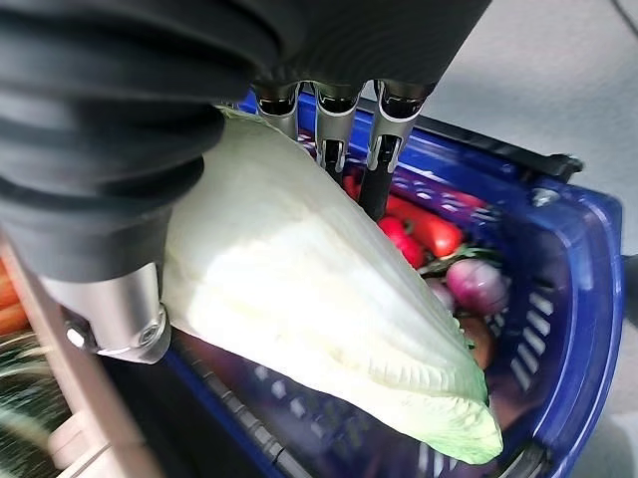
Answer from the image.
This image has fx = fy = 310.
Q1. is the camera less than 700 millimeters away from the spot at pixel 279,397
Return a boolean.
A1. true

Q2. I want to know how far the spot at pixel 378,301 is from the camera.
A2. 122 millimeters

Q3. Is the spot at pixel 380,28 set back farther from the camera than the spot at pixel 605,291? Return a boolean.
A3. false

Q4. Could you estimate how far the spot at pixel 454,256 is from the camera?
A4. 363 millimeters

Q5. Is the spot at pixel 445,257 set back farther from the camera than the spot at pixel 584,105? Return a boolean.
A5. false

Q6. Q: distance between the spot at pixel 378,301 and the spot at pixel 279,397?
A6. 290 millimeters

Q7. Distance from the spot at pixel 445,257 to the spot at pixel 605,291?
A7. 167 millimeters

